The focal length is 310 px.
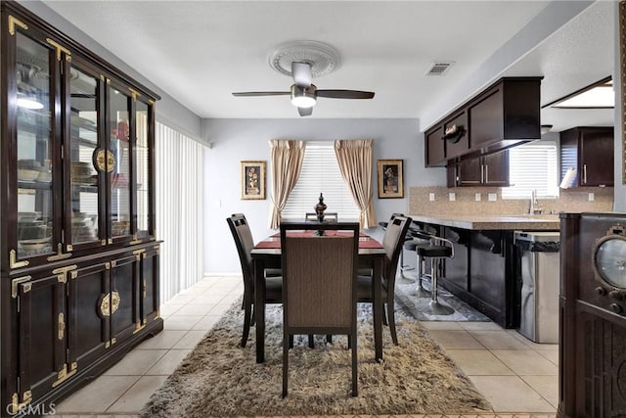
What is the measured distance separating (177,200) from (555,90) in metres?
4.33

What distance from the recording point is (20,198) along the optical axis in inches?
60.3

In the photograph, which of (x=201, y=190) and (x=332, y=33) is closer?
(x=332, y=33)

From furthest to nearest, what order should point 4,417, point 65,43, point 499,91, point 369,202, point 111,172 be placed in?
point 369,202
point 499,91
point 111,172
point 65,43
point 4,417

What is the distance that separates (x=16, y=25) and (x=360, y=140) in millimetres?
3853

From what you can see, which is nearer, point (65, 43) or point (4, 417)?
point (4, 417)

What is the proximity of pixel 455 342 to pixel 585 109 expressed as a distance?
345cm

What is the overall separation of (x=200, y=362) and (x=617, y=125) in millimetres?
2697

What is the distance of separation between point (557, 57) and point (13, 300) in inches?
145

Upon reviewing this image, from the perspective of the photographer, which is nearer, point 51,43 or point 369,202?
point 51,43

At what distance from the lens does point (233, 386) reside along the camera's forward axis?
183 cm

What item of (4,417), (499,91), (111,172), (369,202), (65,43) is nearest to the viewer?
(4,417)

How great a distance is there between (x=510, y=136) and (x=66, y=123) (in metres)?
3.25

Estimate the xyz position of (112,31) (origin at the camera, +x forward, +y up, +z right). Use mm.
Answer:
(2334, 1340, -1514)

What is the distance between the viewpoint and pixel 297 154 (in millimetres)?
4668

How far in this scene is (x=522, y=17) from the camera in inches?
84.1

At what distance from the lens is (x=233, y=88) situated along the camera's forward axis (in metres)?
3.48

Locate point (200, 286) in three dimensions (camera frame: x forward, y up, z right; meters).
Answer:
(4.27, -1.07, -1.57)

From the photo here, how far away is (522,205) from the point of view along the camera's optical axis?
469 cm

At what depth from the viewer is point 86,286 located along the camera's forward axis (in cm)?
189

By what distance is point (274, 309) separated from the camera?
321 centimetres

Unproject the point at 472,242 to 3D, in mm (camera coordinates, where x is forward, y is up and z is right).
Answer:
(3219, -347, 1670)

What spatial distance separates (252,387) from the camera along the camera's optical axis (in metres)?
1.83
